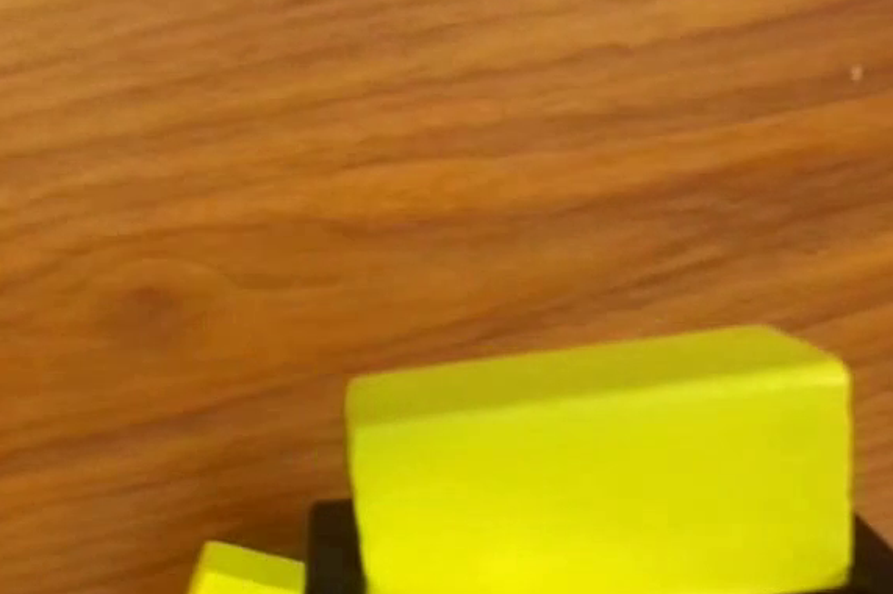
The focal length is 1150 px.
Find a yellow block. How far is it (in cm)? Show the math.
Pixel: (604, 480)
Endpoints: (356, 513), (848, 450)
Size in pixels = sqrt((848 - 356)**2 + (513 - 450)**2) = 496 px
Physical size ~ 5.9 cm
Depth = focal length * physical size / size in pixels = 1150 * 5.9 / 496 = 13.7 cm
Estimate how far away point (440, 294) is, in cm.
22.8
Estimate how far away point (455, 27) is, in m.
0.209
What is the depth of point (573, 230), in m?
0.226
